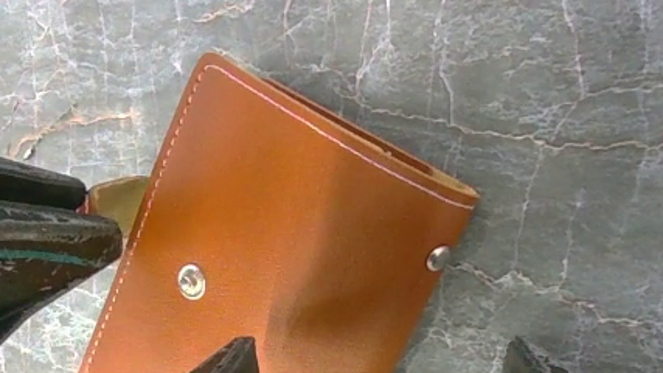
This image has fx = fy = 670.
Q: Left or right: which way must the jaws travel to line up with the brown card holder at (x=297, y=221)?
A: left
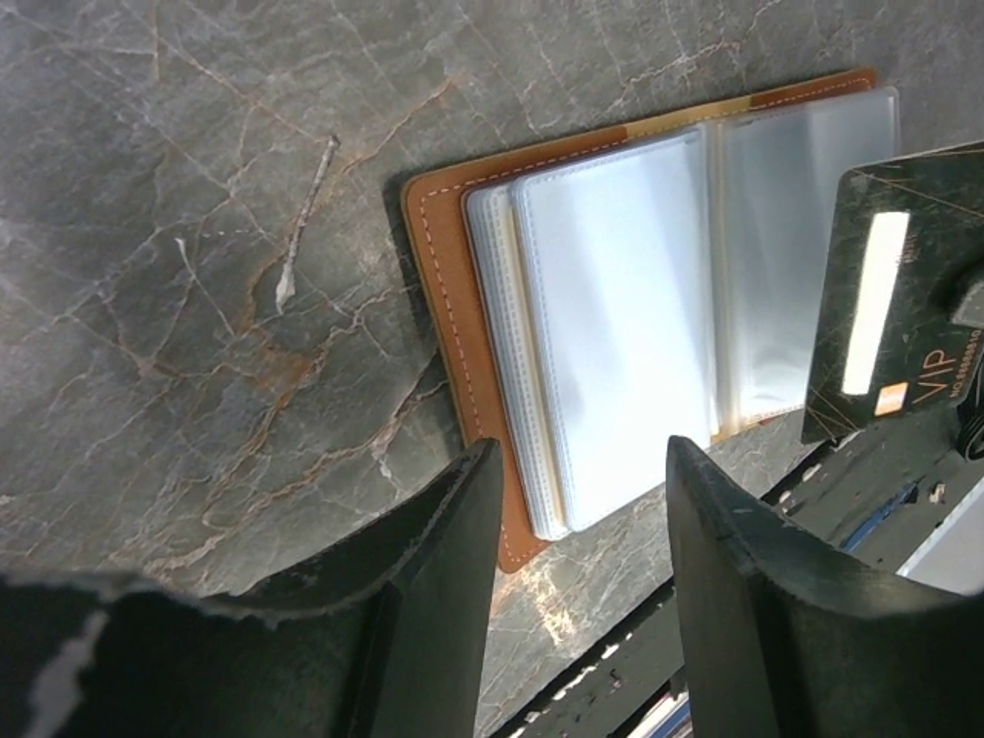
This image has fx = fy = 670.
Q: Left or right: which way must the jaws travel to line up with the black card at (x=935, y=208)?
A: right
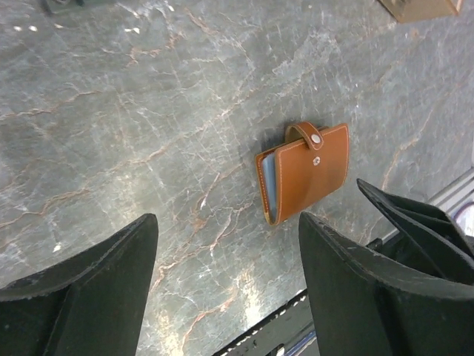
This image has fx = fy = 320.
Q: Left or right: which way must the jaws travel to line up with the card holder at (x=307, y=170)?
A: right
